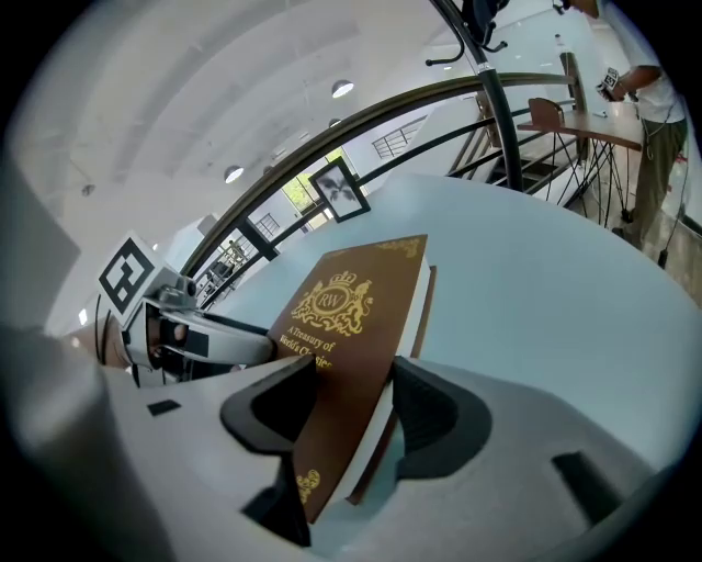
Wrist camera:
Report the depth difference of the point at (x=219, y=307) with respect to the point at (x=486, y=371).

How much farther the point at (x=219, y=307) is than the point at (x=486, y=371) from the camera: 0.532 m.

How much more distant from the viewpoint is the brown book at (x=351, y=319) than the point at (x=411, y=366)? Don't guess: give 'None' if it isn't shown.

Taking the point at (x=411, y=366) as the reference, the brown book at (x=351, y=319) is farther away by 0.045 m.

